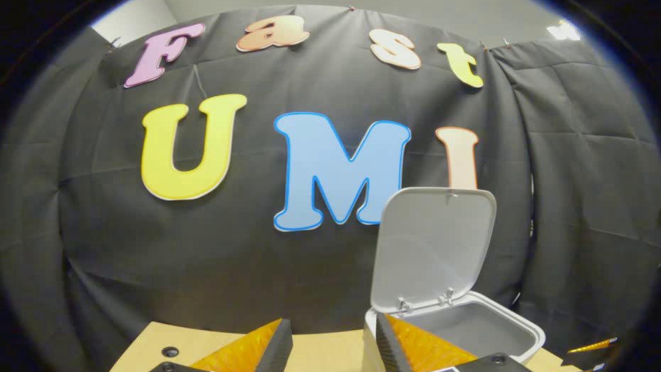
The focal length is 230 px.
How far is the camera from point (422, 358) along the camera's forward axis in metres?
0.067

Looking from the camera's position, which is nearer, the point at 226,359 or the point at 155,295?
the point at 226,359

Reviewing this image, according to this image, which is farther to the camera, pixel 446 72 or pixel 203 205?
pixel 446 72

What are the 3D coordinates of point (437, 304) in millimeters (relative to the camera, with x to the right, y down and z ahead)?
(194, 230, 320)

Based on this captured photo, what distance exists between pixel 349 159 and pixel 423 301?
0.415 meters

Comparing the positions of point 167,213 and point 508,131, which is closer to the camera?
point 167,213

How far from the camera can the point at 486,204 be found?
323 mm

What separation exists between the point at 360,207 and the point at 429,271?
29.3 cm

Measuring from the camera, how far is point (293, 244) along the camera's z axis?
21.54 inches

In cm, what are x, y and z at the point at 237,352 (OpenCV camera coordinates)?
(-4.6, 8.9, 7.5)

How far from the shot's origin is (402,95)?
0.648 meters

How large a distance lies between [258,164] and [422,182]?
452 mm

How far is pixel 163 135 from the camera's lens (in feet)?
1.673

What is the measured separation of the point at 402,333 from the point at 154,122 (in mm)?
767

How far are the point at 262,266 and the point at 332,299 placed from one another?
222mm

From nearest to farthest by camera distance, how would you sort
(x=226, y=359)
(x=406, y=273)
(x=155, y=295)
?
(x=226, y=359) < (x=406, y=273) < (x=155, y=295)

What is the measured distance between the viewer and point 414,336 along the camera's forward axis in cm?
9.1

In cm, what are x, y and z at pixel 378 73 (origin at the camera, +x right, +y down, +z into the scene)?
(15.1, -41.4, 64.2)

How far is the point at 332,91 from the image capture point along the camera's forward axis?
606mm

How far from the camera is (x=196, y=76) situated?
1.791 ft

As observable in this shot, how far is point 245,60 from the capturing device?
57.8 centimetres

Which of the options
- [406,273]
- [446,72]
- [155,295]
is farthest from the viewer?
[446,72]

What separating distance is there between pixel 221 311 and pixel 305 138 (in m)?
0.592
